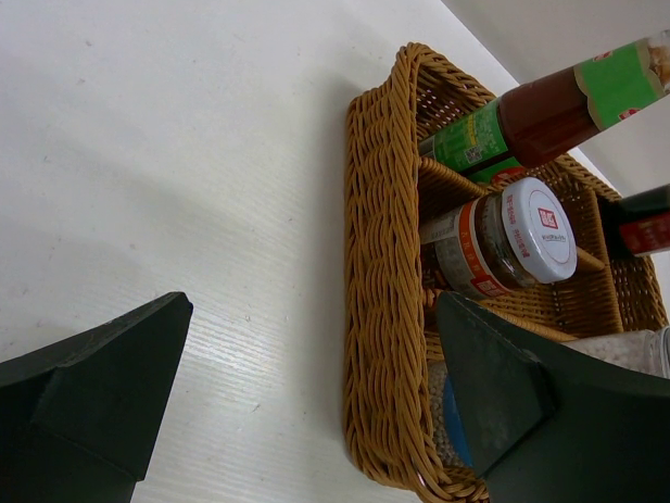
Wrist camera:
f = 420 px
Identify whichever of the spot at (290, 397) and the spot at (636, 187) lies farther from the camera.
(A) the spot at (636, 187)
(B) the spot at (290, 397)
(A) the spot at (636, 187)
Kindly provide the distance between the spot at (437, 150) and the spot at (636, 187).
(A) 102.9 cm
(B) 171.7 cm
(C) 61.7 cm
(C) 61.7 cm
depth from camera for the spot at (29, 168)
(A) 33.5 cm
(B) 17.9 cm
(C) 9.6 cm
(B) 17.9 cm
What's the 3D distance the spot at (290, 397) to the spot at (375, 8)?
(A) 71.6 cm
(B) 35.6 cm
(B) 35.6 cm
Compare the depth of the spot at (125, 9) and the spot at (411, 32). Which is farther?
(A) the spot at (125, 9)
(B) the spot at (411, 32)
(B) the spot at (411, 32)
Distance of the spot at (437, 150) from the lens?
(A) 111.6 cm
(B) 57.9 cm
(C) 15.6 cm
(D) 30.0 cm
(D) 30.0 cm
Work out how far the spot at (375, 8) is from the camera's viewpoint.
(A) 39.6 cm
(B) 21.0 cm
(A) 39.6 cm
distance from the spot at (29, 168) to the spot at (125, 9)?
(A) 5.8 cm
(B) 11.4 cm
(B) 11.4 cm
